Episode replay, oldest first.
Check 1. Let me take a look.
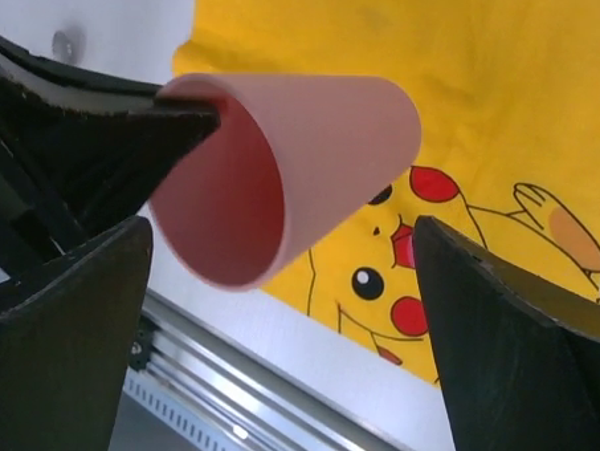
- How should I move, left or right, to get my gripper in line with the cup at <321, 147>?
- Right.
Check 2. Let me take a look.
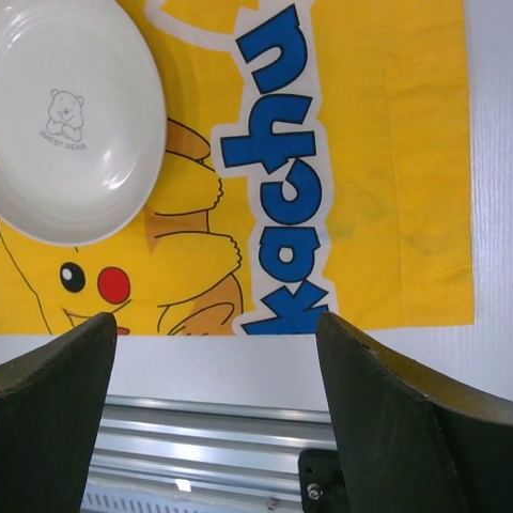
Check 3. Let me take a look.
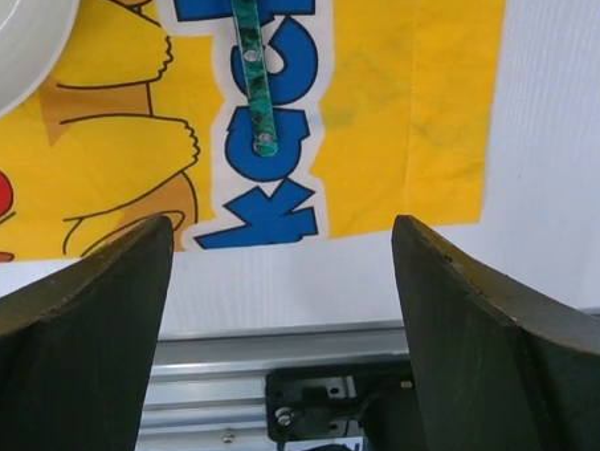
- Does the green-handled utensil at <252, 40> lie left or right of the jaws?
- Left.
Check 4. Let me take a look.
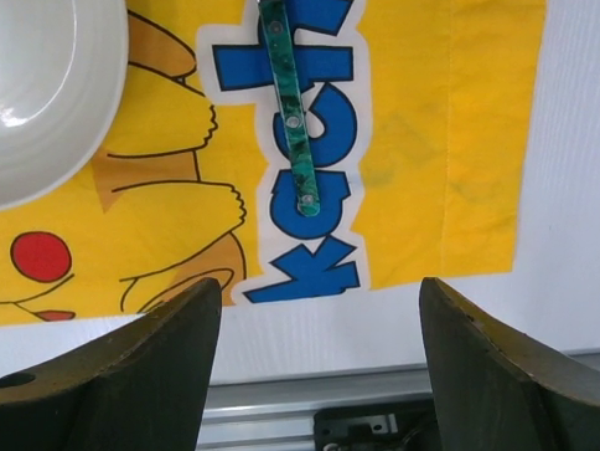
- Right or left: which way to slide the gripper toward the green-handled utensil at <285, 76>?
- Left.
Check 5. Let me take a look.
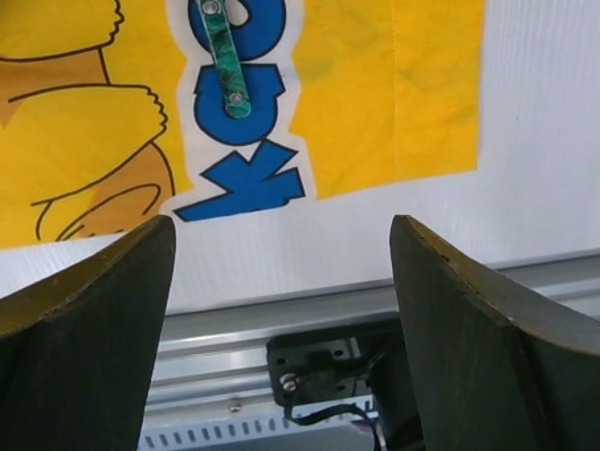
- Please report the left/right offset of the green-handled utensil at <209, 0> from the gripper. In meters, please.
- 0.032 m left.
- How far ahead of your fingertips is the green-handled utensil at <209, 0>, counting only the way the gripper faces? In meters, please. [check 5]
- About 0.114 m.
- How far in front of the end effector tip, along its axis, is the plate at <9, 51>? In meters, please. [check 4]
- About 0.121 m.
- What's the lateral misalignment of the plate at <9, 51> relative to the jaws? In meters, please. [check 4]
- 0.144 m left.
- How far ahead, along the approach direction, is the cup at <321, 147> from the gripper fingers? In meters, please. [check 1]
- About 0.048 m.
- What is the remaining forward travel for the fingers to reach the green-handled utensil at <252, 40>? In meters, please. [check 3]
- About 0.122 m.
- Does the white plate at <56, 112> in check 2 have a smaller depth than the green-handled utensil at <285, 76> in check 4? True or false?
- False.
